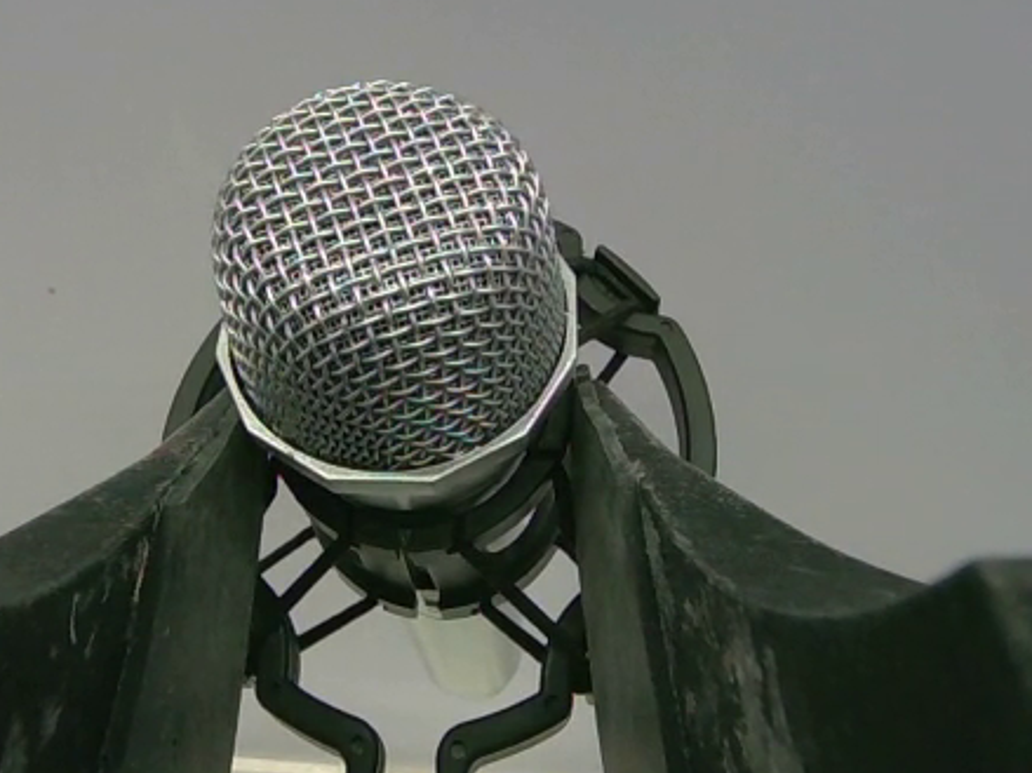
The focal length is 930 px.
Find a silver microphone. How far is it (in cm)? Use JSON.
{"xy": [389, 266], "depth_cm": 10.4}
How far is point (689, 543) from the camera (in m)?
0.082
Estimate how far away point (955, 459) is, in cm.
28.1
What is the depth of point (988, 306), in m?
0.244
